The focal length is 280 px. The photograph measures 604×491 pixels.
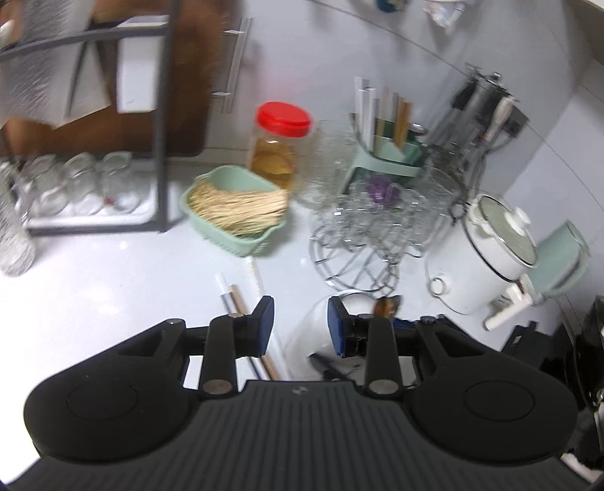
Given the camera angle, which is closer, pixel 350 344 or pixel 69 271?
pixel 350 344

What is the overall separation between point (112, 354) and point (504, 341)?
682 millimetres

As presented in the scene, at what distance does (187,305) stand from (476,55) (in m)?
0.741

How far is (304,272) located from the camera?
1.442ft

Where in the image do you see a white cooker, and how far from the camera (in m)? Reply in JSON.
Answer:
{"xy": [490, 257], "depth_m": 0.390}

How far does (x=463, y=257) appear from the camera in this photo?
1.428 feet

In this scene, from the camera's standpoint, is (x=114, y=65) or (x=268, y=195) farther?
(x=268, y=195)

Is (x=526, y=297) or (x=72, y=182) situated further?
(x=526, y=297)

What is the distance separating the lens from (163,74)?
227mm

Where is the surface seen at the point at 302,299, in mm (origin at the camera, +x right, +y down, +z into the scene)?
(2, 89, 405)

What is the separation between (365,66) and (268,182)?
0.932 feet

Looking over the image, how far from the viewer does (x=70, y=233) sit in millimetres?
328

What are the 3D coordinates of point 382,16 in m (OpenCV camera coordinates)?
(0.141, -0.384, 0.362)

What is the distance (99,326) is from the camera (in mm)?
273

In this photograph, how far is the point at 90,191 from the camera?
35.0cm

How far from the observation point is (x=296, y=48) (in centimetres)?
38.9

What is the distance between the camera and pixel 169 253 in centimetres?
38.0

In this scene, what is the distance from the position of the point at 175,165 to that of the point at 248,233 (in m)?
0.230

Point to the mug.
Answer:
[321, 324]
